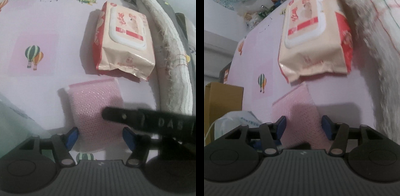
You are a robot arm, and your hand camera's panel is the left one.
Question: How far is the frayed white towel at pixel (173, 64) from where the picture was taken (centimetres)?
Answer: 17.5 centimetres

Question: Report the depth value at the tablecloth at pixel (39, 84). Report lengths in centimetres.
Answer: 17.0 centimetres

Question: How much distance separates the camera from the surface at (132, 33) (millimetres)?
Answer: 179 millimetres

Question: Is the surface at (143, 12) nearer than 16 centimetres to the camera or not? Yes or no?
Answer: no

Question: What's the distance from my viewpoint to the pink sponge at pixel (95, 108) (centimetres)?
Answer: 13.9 centimetres

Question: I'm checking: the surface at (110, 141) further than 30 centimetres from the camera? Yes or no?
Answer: no

